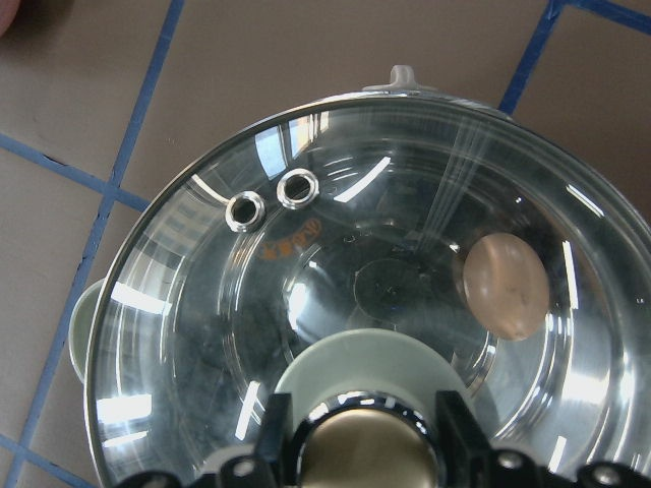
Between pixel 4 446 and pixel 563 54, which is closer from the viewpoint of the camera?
pixel 563 54

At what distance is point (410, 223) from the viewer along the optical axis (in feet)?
0.846

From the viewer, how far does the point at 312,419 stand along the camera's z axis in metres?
0.133

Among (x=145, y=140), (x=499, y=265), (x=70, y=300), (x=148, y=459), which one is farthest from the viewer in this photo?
(x=70, y=300)

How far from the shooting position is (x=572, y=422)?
0.746ft

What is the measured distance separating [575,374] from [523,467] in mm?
143

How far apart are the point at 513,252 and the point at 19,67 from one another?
0.381 meters

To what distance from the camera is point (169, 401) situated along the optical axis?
0.750 feet

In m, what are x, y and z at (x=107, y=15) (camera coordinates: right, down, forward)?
(-0.166, -0.166, 0.345)

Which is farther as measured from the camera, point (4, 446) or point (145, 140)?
point (4, 446)

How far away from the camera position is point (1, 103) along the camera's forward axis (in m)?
0.366

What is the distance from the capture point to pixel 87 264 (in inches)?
14.45

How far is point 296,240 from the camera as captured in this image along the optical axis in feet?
0.855

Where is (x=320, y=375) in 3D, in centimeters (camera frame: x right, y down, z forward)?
(-0.3, 4.3, 15.2)

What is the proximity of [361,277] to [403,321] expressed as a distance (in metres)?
0.037

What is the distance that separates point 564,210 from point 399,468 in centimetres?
13.4

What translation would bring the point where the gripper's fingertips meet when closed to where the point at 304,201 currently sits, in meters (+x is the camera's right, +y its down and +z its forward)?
(-0.024, -0.079, 0.063)

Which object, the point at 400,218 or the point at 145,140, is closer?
the point at 400,218

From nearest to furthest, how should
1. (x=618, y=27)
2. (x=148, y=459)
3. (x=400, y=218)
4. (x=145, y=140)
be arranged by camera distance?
(x=148, y=459), (x=400, y=218), (x=618, y=27), (x=145, y=140)

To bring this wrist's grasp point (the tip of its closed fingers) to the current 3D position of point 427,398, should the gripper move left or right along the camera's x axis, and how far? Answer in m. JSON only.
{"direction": "right", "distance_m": 0.019}

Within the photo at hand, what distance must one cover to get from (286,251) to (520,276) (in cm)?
12.2

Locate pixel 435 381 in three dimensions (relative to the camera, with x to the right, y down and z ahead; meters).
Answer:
(0.034, 0.046, 0.154)

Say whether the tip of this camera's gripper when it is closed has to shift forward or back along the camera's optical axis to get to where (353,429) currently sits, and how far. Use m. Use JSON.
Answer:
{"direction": "back", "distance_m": 0.030}

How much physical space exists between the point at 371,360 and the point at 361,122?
0.106m

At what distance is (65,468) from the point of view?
1.272 feet

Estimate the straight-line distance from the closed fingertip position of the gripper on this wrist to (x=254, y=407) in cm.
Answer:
11.8

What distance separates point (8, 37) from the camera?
359 mm
